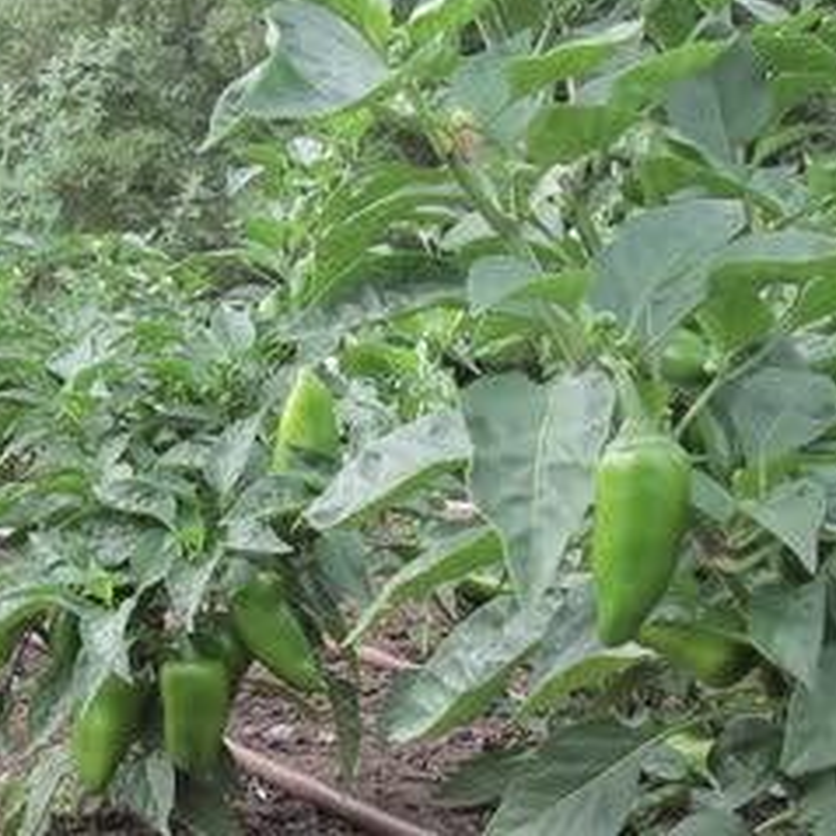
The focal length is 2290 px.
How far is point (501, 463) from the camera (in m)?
1.150
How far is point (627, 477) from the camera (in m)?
1.132
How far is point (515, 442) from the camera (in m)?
1.158
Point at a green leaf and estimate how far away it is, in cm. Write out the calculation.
Pixel: (536, 463)
Opposite edges: (529, 603), (540, 386)
Size in pixels = √((540 - 529)² + (603 - 386)²) = 217 px
Real size ≈ 10.9 cm
Distance from the camera = focal length · real size / size in pixels = 2290 · 10.9 / 217 = 115.0 cm
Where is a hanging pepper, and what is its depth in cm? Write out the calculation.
Pixel: (638, 519)
Opposite edges: (624, 641), (627, 379)
Size in pixels = √((627 - 624)² + (641 - 379)²) = 262 px
Real size ≈ 13.0 cm
Distance from the camera = focal length · real size / size in pixels = 2290 · 13.0 / 262 = 113.6 cm
